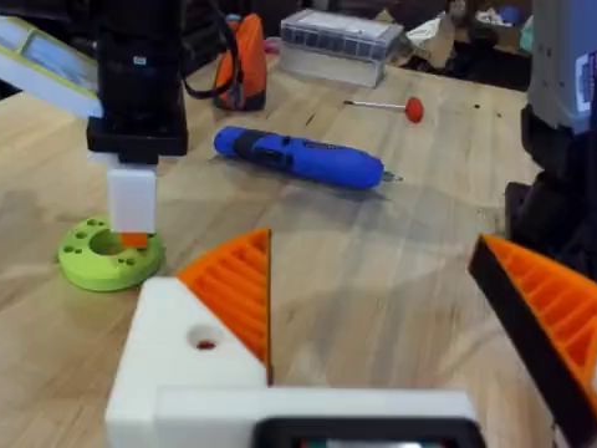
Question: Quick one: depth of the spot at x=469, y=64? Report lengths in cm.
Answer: The depth is 130.2 centimetres.

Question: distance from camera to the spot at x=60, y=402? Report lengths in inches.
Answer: Depth: 11.3 inches.

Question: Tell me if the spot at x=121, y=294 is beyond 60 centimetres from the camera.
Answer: no

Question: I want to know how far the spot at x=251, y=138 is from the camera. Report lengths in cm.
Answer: The camera is 54.3 centimetres from the spot at x=251, y=138.

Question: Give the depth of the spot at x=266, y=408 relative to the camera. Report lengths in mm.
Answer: 99 millimetres.

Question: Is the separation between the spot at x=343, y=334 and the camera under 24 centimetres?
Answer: no

